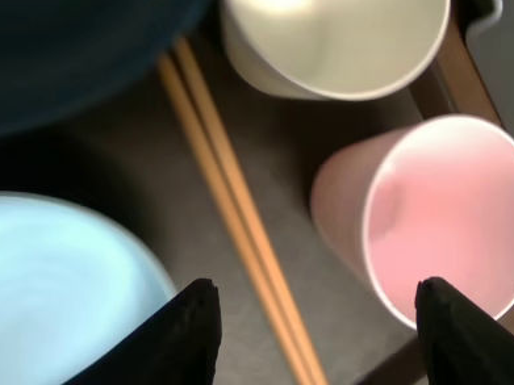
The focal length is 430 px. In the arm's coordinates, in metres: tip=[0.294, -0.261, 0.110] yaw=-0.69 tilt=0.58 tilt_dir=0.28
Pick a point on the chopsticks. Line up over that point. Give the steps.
Chopsticks: at (235, 213)
Going straight down, the gripper lands at: (229, 224)
Gap right in the image: about 0.003 m
Gap up in the image: about 0.005 m
Image right, in the arm's axes = (cos(yaw), sin(yaw)) = (cos(-0.69), sin(-0.69)) = (0.771, -0.637)
Image up, in the arm's axes = (-sin(yaw), cos(yaw)) = (0.637, 0.771)
Move = gap right * image right + gap up * image up = 0.003 * (0.771, -0.637) + 0.005 * (0.637, 0.771) = (0.005, 0.002) m
Goal = tip + move = (0.294, -0.261) + (0.005, 0.002) = (0.299, -0.259) m
Length of the move = sqrt(0.005^2 + 0.002^2) = 0.005 m
Lined up already (within 0.02 m)? 0.005 < 0.02, so yes
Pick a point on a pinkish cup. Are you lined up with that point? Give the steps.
Pinkish cup: at (450, 217)
Going straight down, the gripper lands at: (229, 224)
Gap right in the image: about 0.091 m
Gap up in the image: about 0.006 m
Image right, in the arm's axes = (cos(yaw), sin(yaw)) = (cos(-0.69), sin(-0.69)) = (0.771, -0.637)
Image up, in the arm's axes = (-sin(yaw), cos(yaw)) = (0.637, 0.771)
Move = gap right * image right + gap up * image up = 0.091 * (0.771, -0.637) + 0.006 * (0.637, 0.771) = (0.074, -0.053) m
Goal = tip + move = (0.294, -0.261) + (0.074, -0.053) = (0.368, -0.314) m
Length of the move = sqrt(0.074^2 + (-0.053)^2) = 0.091 m
Lined up (within 0.02 m)? 0.091 >= 0.02, so no
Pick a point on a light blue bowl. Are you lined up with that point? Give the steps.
Light blue bowl: at (9, 293)
Going straight down, the gripper lands at: (229, 224)
Gap right in the image: about -0.088 m
Gap up in the image: about -0.024 m
Image right, in the arm's axes = (cos(yaw), sin(yaw)) = (cos(-0.69), sin(-0.69)) = (0.771, -0.637)
Image up, in the arm's axes = (-sin(yaw), cos(yaw)) = (0.637, 0.771)
Move = gap right * image right + gap up * image up = -0.088 * (0.771, -0.637) + (-0.024) * (0.637, 0.771) = (-0.083, 0.038) m
Goal = tip + move = (0.294, -0.261) + (-0.083, 0.038) = (0.211, -0.223) m
Length of the move = sqrt((-0.083)^2 + 0.038^2) = 0.091 m
Lined up (within 0.02 m)? 0.091 >= 0.02, so no
